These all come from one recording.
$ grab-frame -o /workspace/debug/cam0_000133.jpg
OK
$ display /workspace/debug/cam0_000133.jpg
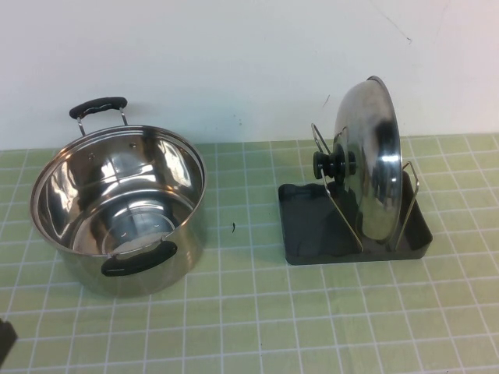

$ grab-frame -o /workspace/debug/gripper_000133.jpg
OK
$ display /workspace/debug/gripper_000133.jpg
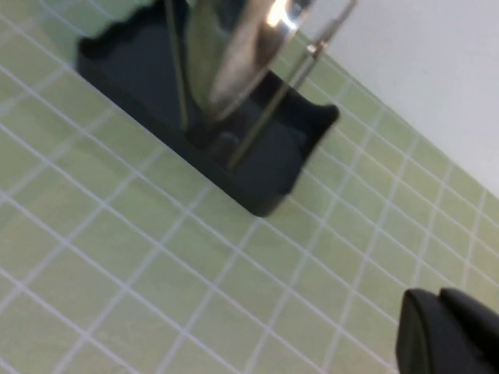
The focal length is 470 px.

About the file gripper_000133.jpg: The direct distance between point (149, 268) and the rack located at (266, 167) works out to 15.2 cm.
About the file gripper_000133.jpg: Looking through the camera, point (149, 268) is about 33.7 cm away.
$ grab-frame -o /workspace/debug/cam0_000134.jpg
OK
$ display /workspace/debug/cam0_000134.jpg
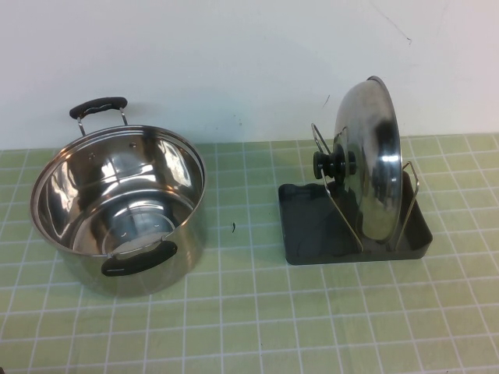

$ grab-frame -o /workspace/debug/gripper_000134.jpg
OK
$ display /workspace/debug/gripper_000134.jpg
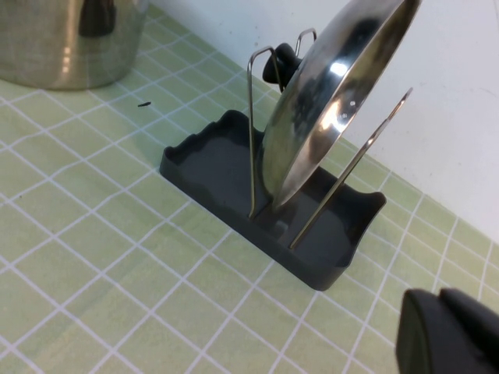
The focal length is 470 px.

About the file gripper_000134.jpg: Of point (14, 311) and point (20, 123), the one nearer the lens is point (14, 311).
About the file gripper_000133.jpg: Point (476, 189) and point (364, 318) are 25.4 cm apart.
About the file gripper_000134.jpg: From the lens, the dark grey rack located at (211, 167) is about 49.2 cm away.
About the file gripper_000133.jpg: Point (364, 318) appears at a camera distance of 39.4 cm.
